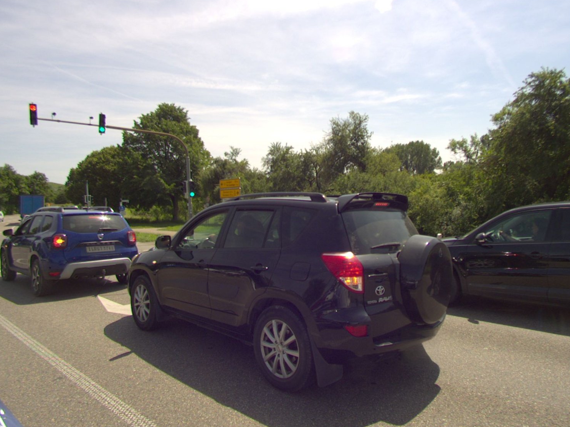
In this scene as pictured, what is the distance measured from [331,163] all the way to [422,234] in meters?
21.5

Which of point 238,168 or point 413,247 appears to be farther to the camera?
point 238,168

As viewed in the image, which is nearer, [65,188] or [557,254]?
[557,254]

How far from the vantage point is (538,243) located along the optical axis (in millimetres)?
5133

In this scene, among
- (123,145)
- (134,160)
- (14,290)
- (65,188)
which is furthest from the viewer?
(65,188)

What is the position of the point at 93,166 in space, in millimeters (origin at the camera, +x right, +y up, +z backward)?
(-24067, 5792, -48702)

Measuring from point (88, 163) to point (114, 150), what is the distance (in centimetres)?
402

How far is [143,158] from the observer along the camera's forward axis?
46425 millimetres

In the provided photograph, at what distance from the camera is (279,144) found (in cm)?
3141

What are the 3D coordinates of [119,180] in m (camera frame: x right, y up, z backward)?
(-21.02, 4.05, -49.21)

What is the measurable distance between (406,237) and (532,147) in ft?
45.5

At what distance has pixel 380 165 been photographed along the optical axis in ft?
76.5

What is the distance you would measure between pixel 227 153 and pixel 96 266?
32339 mm

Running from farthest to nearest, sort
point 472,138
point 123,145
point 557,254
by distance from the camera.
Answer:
1. point 123,145
2. point 472,138
3. point 557,254

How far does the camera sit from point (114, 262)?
7.51 metres

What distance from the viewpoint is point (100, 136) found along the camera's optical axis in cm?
1817

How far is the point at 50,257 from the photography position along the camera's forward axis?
689 centimetres

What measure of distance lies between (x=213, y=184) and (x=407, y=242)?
36469 mm

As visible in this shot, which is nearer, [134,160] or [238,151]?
[238,151]

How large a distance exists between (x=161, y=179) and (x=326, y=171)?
27.6 m

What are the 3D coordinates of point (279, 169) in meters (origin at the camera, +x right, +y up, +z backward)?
(-0.39, 3.05, -27.57)

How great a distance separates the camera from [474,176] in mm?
17561

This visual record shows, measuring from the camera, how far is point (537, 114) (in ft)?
48.3
